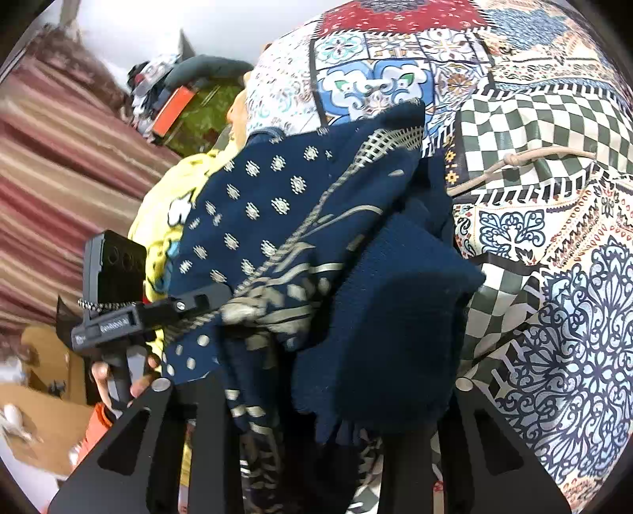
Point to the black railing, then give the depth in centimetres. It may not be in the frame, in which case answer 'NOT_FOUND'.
NOT_FOUND
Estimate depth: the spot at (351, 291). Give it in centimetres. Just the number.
7.8
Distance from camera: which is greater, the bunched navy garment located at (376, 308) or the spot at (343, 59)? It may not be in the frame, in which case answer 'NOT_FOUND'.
spot at (343, 59)
